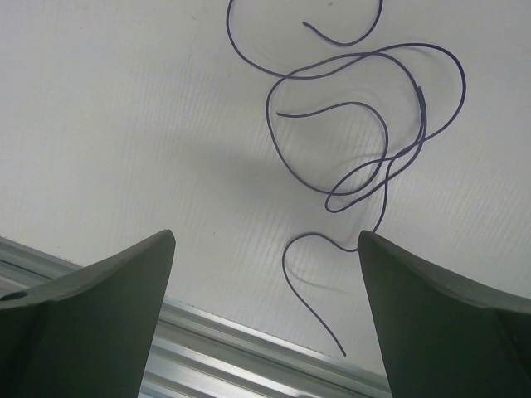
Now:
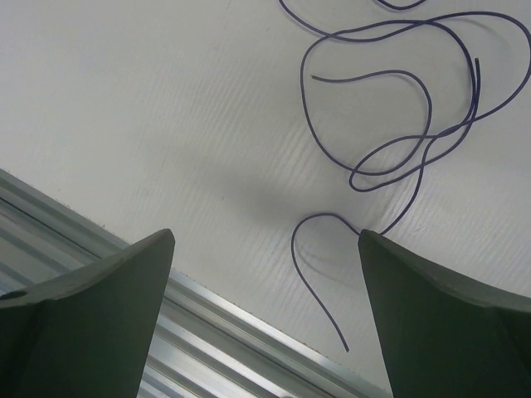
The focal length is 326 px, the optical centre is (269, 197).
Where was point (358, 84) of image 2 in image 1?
[319, 116]
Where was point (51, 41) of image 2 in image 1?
[25, 110]
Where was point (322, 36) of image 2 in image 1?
[280, 78]
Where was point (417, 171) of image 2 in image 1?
[383, 186]
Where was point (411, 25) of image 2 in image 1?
[359, 57]
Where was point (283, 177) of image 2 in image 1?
[266, 208]
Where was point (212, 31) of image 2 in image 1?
[179, 83]
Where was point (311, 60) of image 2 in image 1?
[274, 100]
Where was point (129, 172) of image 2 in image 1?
[124, 222]
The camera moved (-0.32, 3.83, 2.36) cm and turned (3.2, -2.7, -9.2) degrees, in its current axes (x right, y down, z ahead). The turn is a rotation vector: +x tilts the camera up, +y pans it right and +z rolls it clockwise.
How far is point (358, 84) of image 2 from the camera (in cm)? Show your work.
Match in image 1: (319, 116)
Lens distortion: small
Corrected for the turn = (319, 116) rotated by (-3.2, 2.7, 9.2) degrees = (345, 145)
Shift in y = 145 - 84 = 61 px
Pixels from centre = 145 - 197 = -52 px
Depth = (focal length · move down - pixels from centre · move ahead) / shift = (326 · 3.83 - (-52) · 2.36) / 61 = (1248.58 - (-122.72)) / 61 = 1371.3 / 61 = 22.5 cm
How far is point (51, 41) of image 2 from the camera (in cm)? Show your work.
Match in image 1: (25, 110)
Lens distortion: small
Corrected for the turn = (25, 110) rotated by (-3.2, 2.7, 9.2) degrees = (66, 97)
Shift in y = 97 - 41 = 56 px
Pixels from centre = 97 - 197 = -100 px
Depth = (focal length · move down - pixels from centre · move ahead) / shift = (326 · 3.83 - (-100) · 2.36) / 56 = (1248.58 - (-236)) / 56 = 1484.58 / 56 = 26.5 cm
